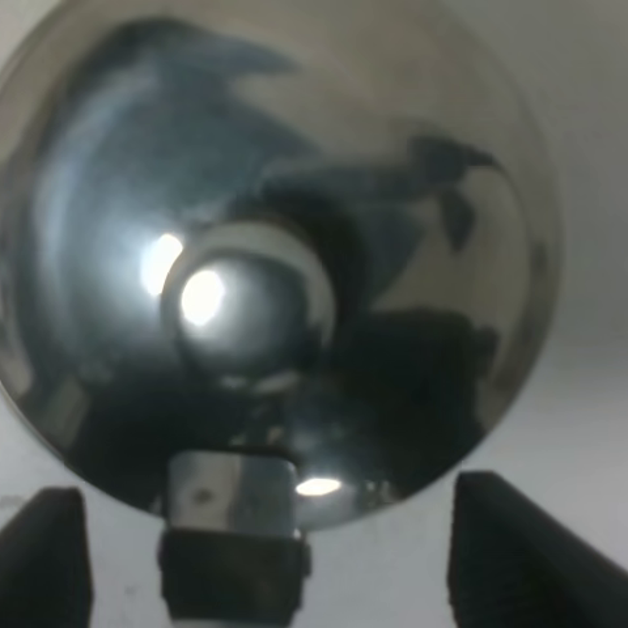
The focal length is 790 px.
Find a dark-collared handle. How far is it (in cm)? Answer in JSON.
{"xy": [233, 537], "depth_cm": 10.0}
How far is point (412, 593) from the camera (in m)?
0.200
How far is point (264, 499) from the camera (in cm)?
10.0
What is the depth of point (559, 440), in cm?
19.4
